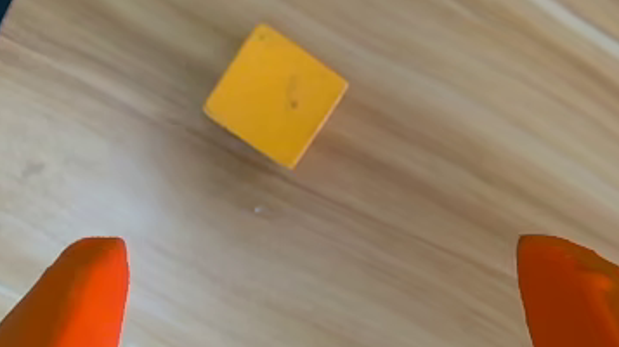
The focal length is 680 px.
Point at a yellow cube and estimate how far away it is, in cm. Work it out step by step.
Location: (276, 96)
Opposite edges: (229, 65), (321, 128)
Apparent span = sqrt((321 - 229)^2 + (128 - 65)^2) = 112 px
Real span ≈ 4.1 cm
Depth = focal length * real span / apparent span = 680 * 4.1 / 112 = 24.9 cm
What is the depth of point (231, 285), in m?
0.303
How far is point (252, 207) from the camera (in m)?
0.297
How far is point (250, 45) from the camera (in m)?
0.247
